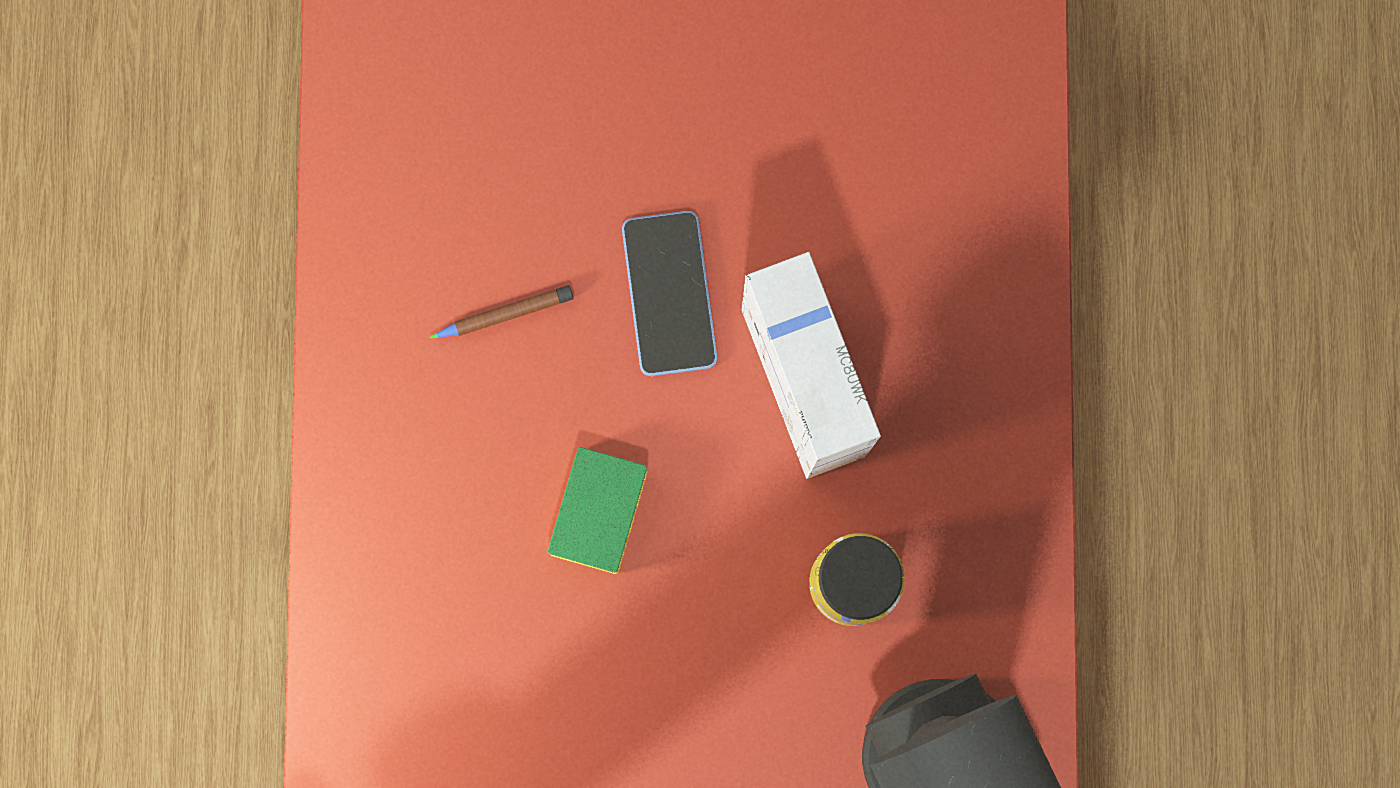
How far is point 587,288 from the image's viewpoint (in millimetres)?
2233

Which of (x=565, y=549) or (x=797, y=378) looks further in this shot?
(x=565, y=549)

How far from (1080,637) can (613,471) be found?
962 millimetres

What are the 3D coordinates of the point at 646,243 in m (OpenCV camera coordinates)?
(-0.049, -0.137, 2.230)

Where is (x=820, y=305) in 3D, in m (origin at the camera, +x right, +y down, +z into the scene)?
(0.100, -0.074, 2.034)

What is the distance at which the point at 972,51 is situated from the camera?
2.259 meters

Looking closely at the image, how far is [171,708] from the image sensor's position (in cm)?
293.6

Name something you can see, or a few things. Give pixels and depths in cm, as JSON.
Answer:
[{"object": "marker", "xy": [507, 312], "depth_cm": 221.7}, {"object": "sponge", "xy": [598, 510], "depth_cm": 217.7}]

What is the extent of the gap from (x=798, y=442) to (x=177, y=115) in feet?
3.950

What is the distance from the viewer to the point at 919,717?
2.044 m

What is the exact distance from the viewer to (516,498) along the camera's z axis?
7.255 ft

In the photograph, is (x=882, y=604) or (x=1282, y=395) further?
(x=1282, y=395)

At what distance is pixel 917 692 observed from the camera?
7.075 ft

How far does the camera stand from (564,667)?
2.194m

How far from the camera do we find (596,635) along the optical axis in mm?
2197

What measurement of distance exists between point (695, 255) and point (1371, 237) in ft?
3.733

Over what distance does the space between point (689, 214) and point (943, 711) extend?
1.692 feet

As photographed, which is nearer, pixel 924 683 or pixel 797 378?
pixel 797 378
